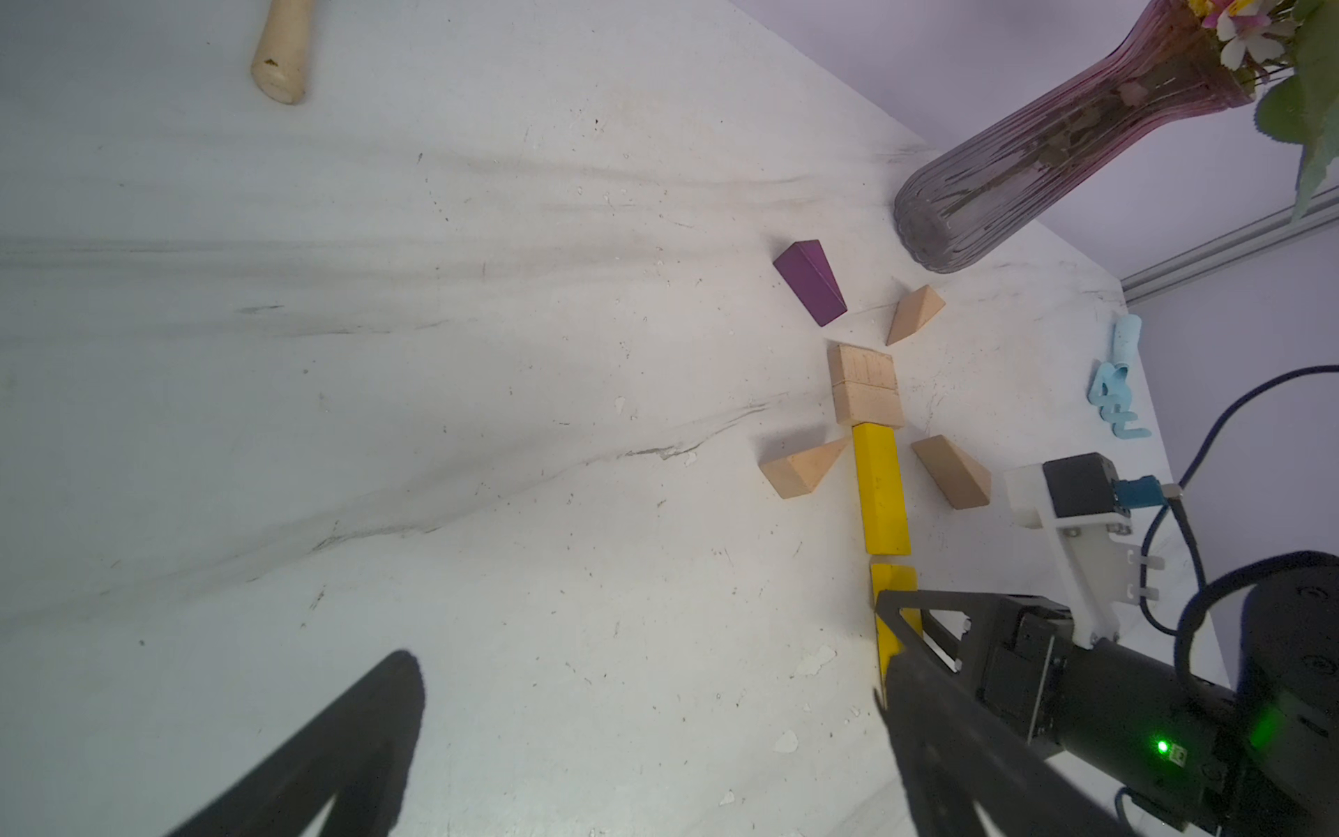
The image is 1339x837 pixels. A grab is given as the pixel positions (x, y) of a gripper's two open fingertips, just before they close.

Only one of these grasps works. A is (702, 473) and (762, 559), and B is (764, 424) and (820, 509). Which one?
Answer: B

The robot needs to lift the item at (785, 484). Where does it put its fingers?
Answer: [[778, 430], [817, 502]]

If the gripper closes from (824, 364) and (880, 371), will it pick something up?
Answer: No

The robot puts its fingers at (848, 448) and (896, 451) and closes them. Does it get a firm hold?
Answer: Yes

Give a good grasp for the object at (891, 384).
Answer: [[845, 450], [900, 444]]

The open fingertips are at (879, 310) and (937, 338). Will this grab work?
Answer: Yes

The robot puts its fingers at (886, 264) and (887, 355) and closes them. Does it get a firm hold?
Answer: No

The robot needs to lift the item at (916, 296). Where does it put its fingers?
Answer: [[891, 287], [920, 348]]

